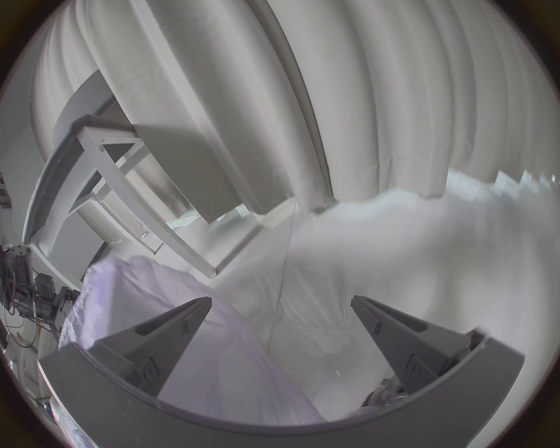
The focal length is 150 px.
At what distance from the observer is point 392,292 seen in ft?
0.63

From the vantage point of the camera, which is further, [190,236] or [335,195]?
[190,236]

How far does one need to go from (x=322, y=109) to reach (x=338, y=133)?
0.05 metres

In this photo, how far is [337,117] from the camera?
0.21 m

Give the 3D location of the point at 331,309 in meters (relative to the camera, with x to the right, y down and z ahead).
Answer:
(0.086, 0.139, 0.220)

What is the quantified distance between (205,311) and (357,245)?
0.28 m

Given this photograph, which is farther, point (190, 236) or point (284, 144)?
point (190, 236)

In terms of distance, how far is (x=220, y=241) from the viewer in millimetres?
464

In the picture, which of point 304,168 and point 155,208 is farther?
point 155,208

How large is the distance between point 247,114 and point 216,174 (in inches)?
9.05

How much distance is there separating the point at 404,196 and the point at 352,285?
0.852ft

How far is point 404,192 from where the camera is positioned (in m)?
0.31

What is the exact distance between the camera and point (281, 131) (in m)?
0.23

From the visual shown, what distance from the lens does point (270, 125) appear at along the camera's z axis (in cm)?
22.5

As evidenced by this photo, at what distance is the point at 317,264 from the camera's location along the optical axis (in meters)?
0.29

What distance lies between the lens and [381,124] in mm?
210

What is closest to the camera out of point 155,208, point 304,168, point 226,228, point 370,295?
point 370,295

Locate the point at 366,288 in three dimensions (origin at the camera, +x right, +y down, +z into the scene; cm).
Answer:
(14.6, 10.6, 21.8)

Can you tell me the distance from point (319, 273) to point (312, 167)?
0.658ft

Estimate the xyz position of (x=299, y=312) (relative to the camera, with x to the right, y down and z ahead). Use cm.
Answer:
(3.4, 15.3, 23.7)

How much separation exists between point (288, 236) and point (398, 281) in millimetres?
251

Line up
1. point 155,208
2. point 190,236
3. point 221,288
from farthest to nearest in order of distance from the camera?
point 155,208 > point 190,236 > point 221,288

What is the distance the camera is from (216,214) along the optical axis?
506 millimetres
